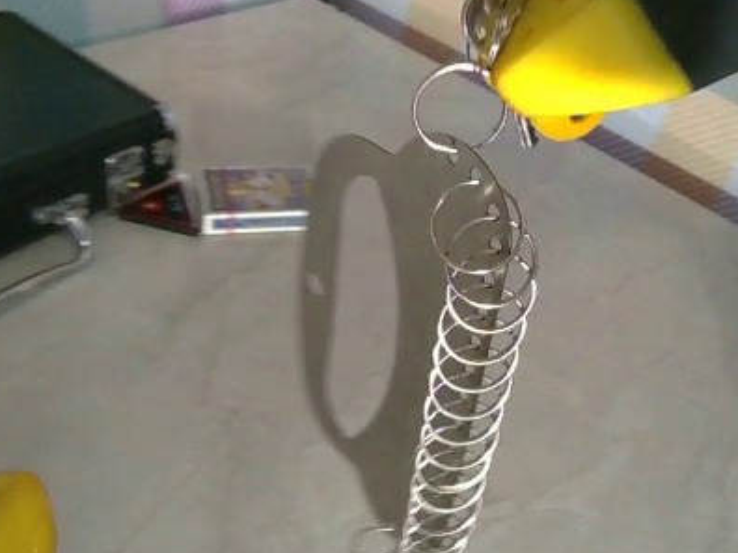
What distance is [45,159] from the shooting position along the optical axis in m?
0.461

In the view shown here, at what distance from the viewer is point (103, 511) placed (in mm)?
371

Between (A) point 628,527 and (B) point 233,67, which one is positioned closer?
(A) point 628,527

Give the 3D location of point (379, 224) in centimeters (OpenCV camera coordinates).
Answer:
(0.9, -4.2, 57.8)

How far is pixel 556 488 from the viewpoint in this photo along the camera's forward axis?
420 millimetres

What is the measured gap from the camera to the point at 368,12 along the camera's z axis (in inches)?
37.78

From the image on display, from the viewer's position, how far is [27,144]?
0.467 meters

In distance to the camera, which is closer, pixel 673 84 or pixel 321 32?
pixel 673 84

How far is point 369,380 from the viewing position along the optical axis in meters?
0.459

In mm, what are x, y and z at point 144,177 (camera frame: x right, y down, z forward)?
(-161, -72, 534)

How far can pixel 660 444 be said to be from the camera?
0.458 m

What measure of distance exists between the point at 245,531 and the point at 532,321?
0.251 metres

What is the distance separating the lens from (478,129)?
723mm

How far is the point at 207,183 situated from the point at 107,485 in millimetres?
242

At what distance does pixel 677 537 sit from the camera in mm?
409

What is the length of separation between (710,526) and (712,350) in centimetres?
15.5

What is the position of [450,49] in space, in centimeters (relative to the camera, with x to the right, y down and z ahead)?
(10.2, -28.6, 90.3)

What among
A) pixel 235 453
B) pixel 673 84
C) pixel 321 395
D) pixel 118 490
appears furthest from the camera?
pixel 321 395

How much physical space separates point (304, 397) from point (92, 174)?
0.209m

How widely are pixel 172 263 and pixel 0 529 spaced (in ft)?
1.416

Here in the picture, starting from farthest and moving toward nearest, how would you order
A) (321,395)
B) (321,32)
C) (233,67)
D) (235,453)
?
(321,32) → (233,67) → (321,395) → (235,453)

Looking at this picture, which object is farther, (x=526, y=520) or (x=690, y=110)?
(x=690, y=110)

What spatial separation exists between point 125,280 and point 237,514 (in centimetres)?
18.5
